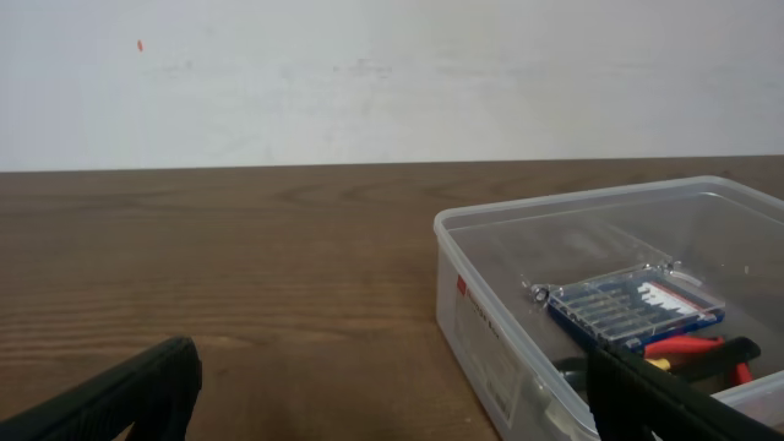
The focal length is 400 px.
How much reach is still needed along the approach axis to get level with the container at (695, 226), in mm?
289
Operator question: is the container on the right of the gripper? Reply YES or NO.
YES
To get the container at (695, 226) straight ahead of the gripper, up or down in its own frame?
down
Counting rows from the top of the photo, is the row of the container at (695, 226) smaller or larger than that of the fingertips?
smaller
